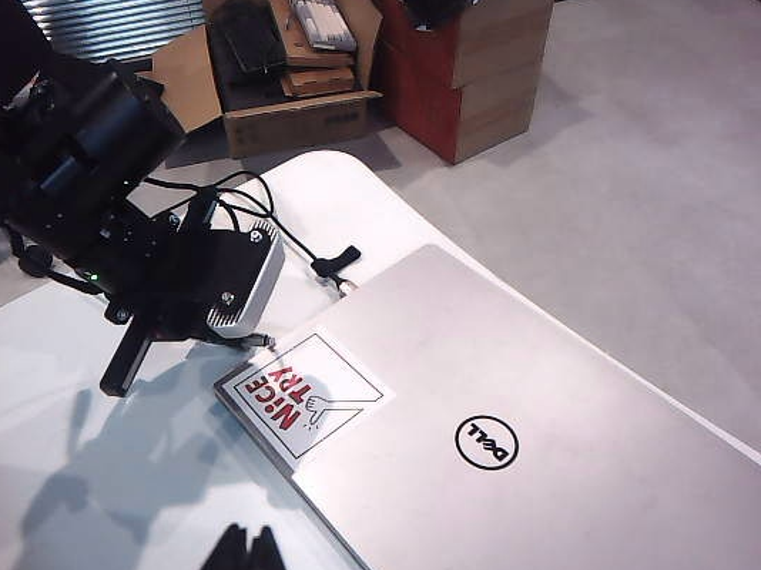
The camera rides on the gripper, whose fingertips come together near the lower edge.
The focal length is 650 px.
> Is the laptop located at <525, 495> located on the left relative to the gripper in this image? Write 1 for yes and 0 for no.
0
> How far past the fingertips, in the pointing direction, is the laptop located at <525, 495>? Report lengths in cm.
22.0 centimeters
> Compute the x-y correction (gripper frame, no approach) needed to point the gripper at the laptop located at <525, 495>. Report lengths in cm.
right 13.5 centimeters, then down 23.0 centimeters
